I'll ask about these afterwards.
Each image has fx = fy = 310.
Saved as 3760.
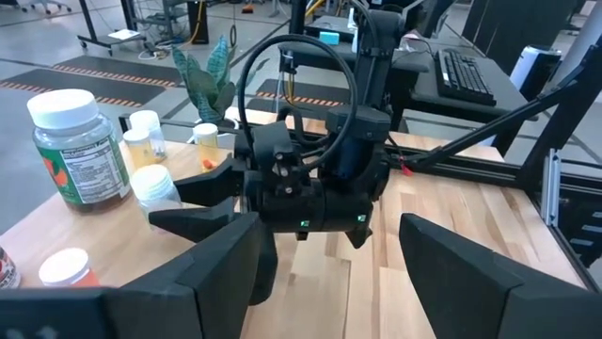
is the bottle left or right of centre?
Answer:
left
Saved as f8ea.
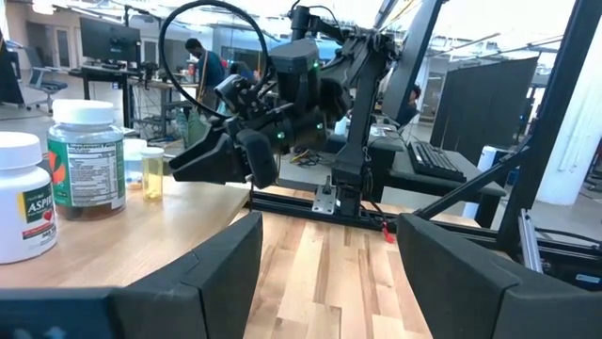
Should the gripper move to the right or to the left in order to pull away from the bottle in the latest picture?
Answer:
right
